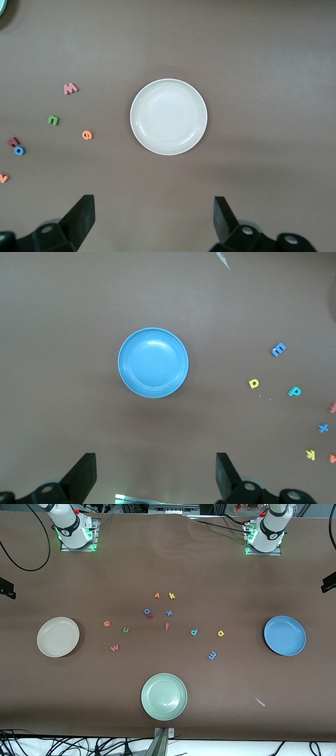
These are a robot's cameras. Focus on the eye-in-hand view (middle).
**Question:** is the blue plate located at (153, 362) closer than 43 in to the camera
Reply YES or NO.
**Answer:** YES.

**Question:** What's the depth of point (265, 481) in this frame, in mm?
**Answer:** About 665 mm.

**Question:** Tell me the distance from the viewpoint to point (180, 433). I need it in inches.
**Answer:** About 25.0 in.

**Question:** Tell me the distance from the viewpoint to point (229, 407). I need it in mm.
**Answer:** About 615 mm.

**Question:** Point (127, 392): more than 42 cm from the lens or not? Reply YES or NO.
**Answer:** YES.

